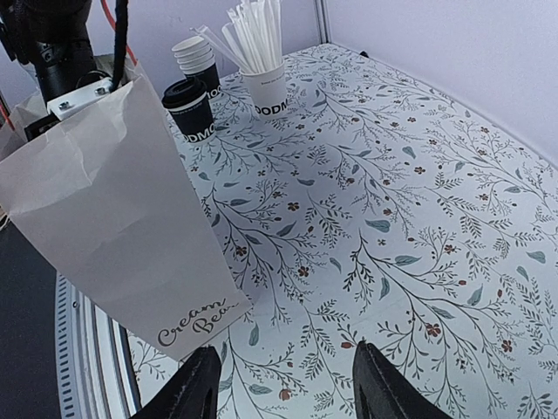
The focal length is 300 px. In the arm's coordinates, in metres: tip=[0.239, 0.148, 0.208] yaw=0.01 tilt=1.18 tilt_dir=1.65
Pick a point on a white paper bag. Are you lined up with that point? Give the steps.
White paper bag: at (98, 191)
Going straight down, the gripper lands at: (319, 401)
Gap right in the picture: about -0.106 m
Gap up in the picture: about 0.087 m
Picture right, in the arm's axes = (cos(yaw), sin(yaw)) = (cos(0.01), sin(0.01)) = (1.000, 0.010)
Picture up, in the arm's axes = (-sin(yaw), cos(yaw)) = (-0.010, 1.000)
Move = gap right * picture right + gap up * picture up = -0.106 * (1.000, 0.010) + 0.087 * (-0.010, 1.000) = (-0.107, 0.086) m
Goal = tip + move = (0.239, 0.148) + (-0.107, 0.086) = (0.132, 0.234) m
Distance to move = sqrt((-0.107)^2 + 0.086^2) = 0.137 m
Lined up (within 0.02 m)? 0.137 >= 0.02, so no
